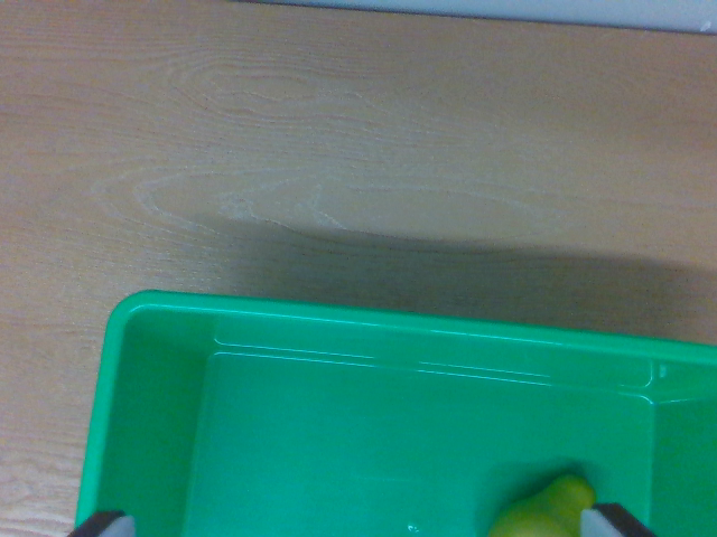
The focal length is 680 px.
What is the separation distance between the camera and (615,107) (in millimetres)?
551

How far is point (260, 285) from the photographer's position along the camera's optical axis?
21.25 inches

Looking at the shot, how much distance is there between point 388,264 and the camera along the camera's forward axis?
21.24 inches

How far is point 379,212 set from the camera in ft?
1.79

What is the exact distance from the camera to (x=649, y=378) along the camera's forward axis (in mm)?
506

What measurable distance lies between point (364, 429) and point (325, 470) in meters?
0.04

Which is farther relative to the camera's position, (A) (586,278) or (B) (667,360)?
(A) (586,278)

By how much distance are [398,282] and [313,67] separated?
191 mm

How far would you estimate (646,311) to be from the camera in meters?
0.53

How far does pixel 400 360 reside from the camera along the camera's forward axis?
526mm

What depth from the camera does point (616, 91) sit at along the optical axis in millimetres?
553

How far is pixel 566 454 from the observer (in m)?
0.52

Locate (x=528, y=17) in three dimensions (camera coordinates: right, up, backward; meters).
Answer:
(0.135, 0.213, -0.568)

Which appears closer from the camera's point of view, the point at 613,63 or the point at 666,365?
the point at 666,365

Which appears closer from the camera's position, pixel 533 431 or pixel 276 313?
pixel 276 313

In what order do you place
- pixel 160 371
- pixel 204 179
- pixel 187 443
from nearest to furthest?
pixel 160 371
pixel 187 443
pixel 204 179

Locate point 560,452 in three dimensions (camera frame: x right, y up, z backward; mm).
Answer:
(148, -132, -516)

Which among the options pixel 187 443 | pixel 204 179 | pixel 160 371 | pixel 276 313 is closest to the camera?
pixel 276 313

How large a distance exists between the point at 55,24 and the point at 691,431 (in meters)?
0.58

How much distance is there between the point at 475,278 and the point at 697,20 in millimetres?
276

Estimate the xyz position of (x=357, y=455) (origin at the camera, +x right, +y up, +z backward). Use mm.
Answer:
(-4, -136, -520)

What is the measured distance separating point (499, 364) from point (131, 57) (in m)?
0.39

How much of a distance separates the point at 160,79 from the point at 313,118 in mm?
129
